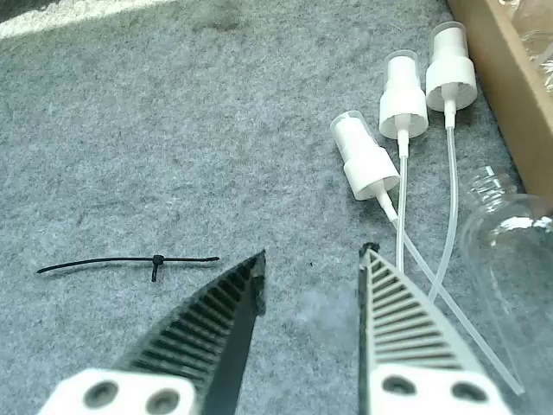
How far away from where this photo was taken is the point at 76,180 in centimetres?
24.4

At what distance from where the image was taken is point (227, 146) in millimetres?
224

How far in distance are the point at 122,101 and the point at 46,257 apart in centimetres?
10.7

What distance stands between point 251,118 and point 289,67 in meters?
0.038

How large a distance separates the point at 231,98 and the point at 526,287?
180 mm

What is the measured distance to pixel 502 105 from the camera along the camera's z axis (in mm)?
179

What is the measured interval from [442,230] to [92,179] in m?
0.201

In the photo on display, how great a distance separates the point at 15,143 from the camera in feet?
0.874

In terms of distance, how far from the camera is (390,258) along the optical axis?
0.184 meters

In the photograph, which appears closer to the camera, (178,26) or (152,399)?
(152,399)

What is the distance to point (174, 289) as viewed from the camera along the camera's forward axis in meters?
0.205

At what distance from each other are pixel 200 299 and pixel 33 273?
0.172m

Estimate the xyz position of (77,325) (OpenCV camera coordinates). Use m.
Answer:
(-0.107, 0.064, 0.212)

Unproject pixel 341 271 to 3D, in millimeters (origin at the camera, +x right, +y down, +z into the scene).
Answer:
(32, 31, 187)

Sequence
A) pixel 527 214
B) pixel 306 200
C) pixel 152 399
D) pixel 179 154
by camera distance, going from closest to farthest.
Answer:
pixel 152 399 < pixel 527 214 < pixel 306 200 < pixel 179 154

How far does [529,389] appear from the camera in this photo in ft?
0.508

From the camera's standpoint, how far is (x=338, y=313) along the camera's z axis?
0.595 feet

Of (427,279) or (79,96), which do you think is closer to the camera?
(427,279)

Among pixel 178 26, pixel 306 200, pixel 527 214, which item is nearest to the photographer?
pixel 527 214

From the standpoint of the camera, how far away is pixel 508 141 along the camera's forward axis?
0.598ft

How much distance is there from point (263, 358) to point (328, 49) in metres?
0.173

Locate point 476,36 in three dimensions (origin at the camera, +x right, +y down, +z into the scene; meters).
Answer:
(0.097, -0.082, 0.189)

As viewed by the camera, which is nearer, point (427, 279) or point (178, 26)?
point (427, 279)
